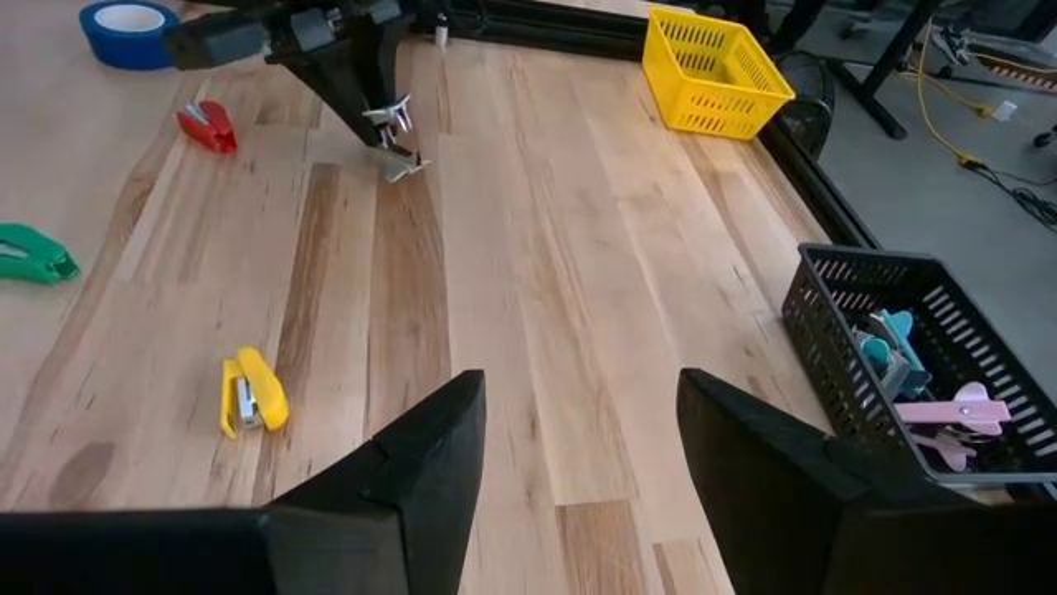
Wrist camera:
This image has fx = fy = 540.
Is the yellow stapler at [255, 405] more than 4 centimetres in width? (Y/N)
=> N
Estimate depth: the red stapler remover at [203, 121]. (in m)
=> Approx. 0.352 metres
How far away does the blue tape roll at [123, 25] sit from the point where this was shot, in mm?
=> Approx. 396 millimetres
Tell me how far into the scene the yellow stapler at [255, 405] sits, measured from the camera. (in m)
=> Approx. 0.240 metres
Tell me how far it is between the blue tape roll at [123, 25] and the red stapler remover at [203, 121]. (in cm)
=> Approx. 13.1 centimetres
